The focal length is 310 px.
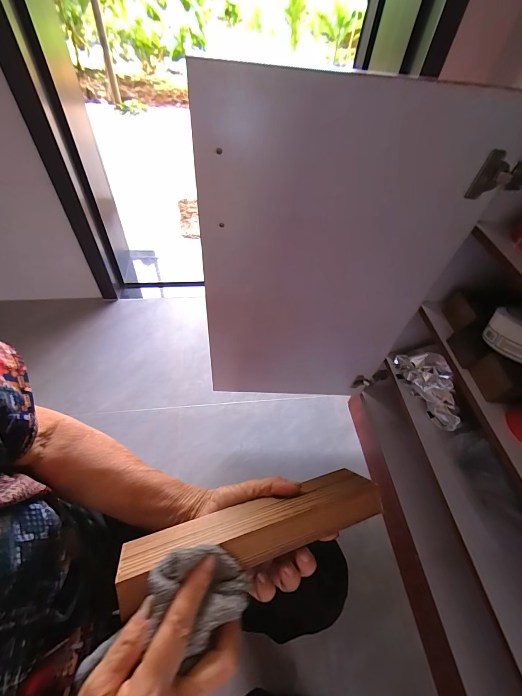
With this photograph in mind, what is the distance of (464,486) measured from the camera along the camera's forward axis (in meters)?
0.55

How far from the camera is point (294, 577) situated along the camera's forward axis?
28.6cm

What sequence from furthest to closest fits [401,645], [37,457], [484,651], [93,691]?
[401,645]
[484,651]
[37,457]
[93,691]

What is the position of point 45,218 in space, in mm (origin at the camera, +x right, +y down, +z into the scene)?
(-627, -378, 901)

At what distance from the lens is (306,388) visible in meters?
0.81

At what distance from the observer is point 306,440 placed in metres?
0.86

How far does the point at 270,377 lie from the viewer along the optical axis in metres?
0.78

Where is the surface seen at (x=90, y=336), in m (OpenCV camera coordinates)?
(-0.559, -0.037, 1.016)

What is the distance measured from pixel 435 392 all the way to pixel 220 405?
544mm

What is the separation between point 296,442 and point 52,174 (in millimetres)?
958

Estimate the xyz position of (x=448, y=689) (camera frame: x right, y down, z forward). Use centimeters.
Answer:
(33.3, 60.6, 55.0)

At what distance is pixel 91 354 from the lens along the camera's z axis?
0.98m

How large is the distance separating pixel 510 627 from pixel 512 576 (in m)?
0.07

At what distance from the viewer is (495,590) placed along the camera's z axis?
19.67 inches

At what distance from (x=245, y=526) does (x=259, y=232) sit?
1.390 ft

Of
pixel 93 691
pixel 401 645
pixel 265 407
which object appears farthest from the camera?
pixel 265 407

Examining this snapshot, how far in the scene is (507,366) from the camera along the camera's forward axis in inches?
17.81

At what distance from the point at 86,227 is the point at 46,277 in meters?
0.27

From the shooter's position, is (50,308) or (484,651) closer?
(484,651)

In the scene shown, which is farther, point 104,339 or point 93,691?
point 104,339

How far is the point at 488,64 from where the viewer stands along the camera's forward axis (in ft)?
2.25

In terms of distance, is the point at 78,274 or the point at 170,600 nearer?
the point at 170,600

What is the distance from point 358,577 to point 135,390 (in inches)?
28.69
